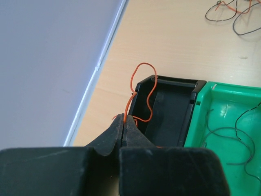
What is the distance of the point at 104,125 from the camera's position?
1.452 ft

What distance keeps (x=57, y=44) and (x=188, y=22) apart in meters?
0.34

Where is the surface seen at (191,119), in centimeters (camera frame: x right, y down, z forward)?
(9.6, 3.1, 25.6)

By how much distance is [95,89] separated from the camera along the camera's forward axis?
0.50 metres

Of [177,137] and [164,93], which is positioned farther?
[164,93]

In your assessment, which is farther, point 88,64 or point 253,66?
point 88,64

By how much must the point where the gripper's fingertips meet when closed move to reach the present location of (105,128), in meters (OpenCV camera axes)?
(-0.066, 0.061, 0.290)

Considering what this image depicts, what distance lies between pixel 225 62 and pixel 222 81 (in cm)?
4.0

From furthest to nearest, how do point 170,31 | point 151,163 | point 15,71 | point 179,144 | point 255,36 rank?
point 170,31, point 15,71, point 255,36, point 179,144, point 151,163

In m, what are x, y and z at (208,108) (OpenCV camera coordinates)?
(0.147, 0.016, 0.304)

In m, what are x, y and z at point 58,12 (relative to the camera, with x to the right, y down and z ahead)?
(-0.183, -0.218, 0.394)

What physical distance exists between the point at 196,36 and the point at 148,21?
0.16 meters

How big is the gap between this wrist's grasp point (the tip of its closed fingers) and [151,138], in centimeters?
22.5

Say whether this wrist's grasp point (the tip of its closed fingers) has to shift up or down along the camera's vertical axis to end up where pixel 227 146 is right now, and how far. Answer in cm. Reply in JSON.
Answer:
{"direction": "down", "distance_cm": 6.6}

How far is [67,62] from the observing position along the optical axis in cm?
45.0

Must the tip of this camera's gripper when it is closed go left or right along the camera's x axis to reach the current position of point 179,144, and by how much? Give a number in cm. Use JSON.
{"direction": "right", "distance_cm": 8.2}

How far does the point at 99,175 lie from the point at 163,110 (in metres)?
0.32

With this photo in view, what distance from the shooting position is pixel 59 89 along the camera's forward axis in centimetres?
45.0

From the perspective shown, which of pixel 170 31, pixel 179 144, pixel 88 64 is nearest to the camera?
pixel 179 144

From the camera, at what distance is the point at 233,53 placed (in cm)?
32.1

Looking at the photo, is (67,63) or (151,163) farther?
(67,63)

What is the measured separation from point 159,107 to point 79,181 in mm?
345

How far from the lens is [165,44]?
1.347ft

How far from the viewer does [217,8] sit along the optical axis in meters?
0.36

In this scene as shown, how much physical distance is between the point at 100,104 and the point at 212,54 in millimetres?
314

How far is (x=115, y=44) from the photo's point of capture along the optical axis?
507mm

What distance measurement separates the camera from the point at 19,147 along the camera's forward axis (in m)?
0.40
